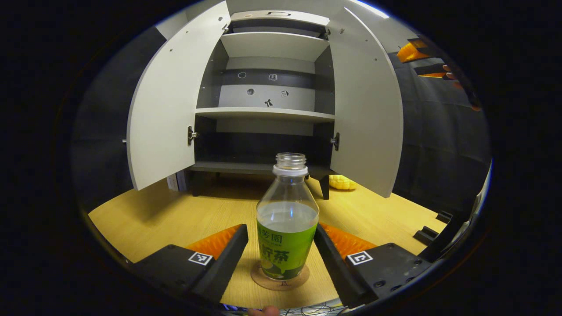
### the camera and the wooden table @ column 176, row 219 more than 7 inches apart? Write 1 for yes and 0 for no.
1

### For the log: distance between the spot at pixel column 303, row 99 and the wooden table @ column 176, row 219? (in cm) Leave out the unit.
78.8

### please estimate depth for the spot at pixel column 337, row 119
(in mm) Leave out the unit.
405

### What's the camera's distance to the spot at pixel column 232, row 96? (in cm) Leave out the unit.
60.8

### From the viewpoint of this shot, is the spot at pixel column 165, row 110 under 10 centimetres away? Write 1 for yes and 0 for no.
0

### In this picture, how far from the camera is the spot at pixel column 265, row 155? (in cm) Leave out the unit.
64.7

